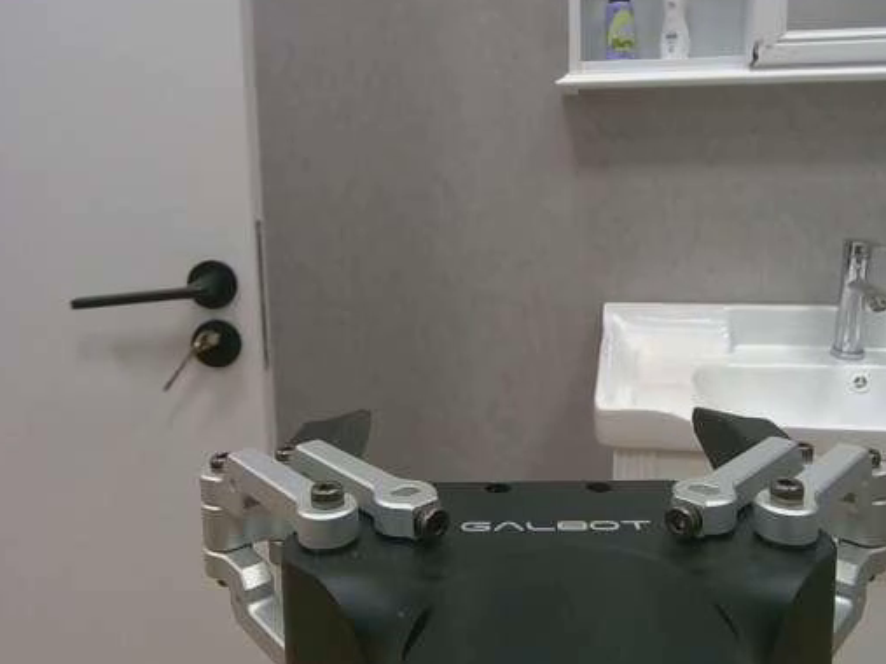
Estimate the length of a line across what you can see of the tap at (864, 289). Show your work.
True span ≈ 19.1 cm
Edge pixels: (856, 359), (871, 241)
Span in pixels = sqrt((871 - 856)^2 + (359 - 241)^2) = 119 px
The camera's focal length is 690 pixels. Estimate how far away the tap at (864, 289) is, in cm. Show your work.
Distance from the camera = focal length * true span / span in pixels = 690 * 19.1 / 119 = 110.7 cm
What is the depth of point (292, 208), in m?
1.28
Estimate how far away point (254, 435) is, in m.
0.76
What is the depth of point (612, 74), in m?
1.05
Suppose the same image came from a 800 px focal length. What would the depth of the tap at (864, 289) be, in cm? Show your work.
Distance from the camera = focal length * true span / span in pixels = 800 * 19.1 / 119 = 128.4 cm
